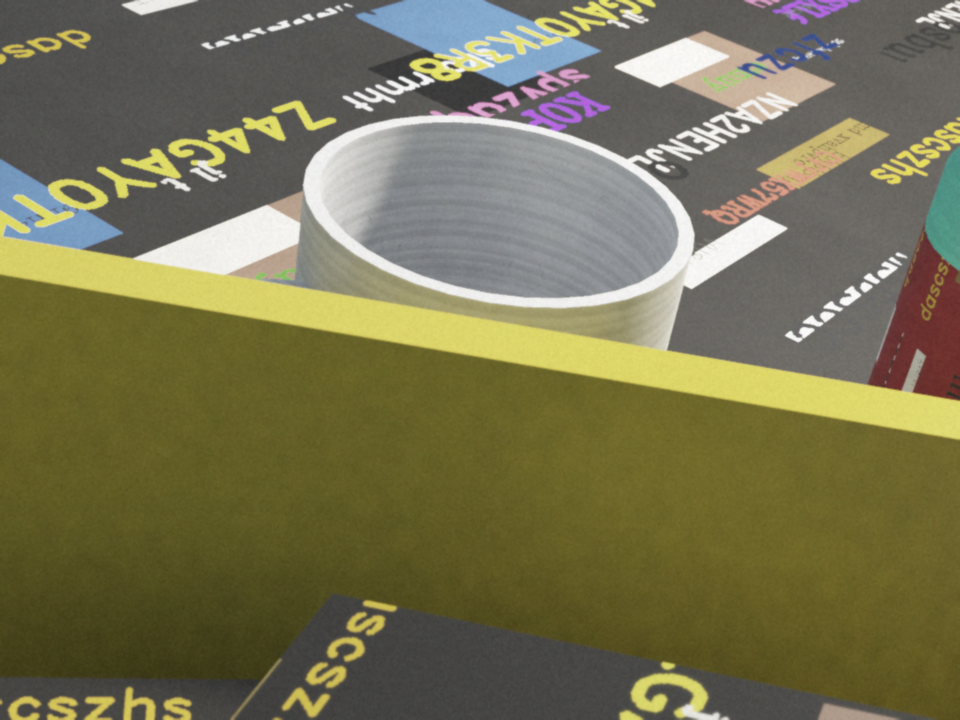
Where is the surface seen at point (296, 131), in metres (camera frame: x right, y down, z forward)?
(-0.067, -0.084, 0.553)

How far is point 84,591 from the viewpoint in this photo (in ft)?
0.844

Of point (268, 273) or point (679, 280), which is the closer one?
point (679, 280)

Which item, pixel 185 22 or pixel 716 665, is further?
pixel 185 22

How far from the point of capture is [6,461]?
9.58 inches

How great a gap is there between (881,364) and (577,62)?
1.040 ft

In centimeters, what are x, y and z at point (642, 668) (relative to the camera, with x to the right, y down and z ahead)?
(2.1, 3.9, 19.3)

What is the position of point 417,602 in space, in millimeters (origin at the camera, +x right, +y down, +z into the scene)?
(-10, 41, 252)

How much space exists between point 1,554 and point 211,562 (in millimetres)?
36

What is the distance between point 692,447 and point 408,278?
0.223 feet

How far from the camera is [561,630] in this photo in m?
0.253

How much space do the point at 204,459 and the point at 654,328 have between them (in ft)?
0.315

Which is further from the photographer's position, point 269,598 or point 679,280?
point 679,280

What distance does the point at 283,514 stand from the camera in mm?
245

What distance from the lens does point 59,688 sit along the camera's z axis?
0.706 ft

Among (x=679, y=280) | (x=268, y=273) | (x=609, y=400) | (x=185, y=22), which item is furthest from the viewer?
(x=185, y=22)

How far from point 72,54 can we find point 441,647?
0.435 metres

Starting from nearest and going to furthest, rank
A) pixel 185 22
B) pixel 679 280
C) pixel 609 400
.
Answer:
pixel 609 400, pixel 679 280, pixel 185 22

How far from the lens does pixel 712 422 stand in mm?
228

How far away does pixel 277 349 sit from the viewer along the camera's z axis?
0.227m

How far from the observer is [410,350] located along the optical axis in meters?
0.225

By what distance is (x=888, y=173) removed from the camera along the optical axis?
601mm
